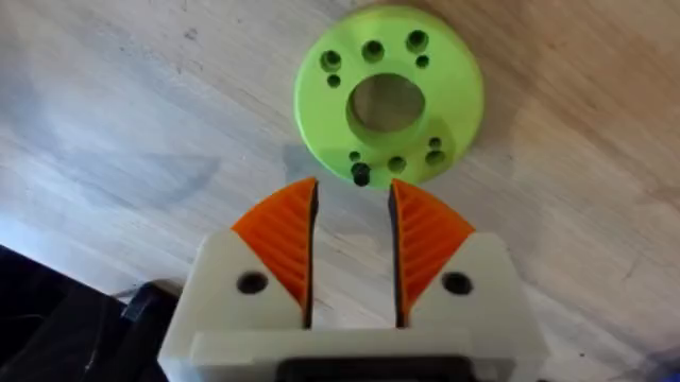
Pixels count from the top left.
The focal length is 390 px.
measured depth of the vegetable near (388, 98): 8 in.
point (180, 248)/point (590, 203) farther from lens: Point (180, 248).
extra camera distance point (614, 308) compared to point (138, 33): 3 in.
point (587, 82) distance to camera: 7 in.
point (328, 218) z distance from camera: 10 in.
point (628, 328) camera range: 11 in.
